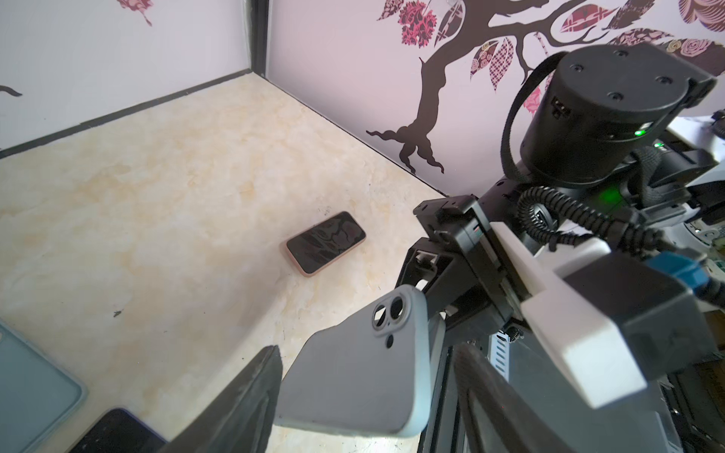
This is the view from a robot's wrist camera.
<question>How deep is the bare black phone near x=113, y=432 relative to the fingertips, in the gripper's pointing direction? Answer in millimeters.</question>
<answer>76 millimeters.</answer>
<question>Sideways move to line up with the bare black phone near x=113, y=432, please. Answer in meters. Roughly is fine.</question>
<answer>Left 0.25 meters.</answer>
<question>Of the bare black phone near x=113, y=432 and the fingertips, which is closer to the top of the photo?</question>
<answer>The fingertips.</answer>
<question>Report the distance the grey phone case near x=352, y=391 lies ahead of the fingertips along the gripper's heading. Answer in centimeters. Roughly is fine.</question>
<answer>3 centimeters.</answer>
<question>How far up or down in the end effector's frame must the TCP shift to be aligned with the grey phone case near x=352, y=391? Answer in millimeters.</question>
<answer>Down 66 millimeters.</answer>
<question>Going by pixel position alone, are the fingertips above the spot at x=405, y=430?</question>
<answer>Yes.</answer>
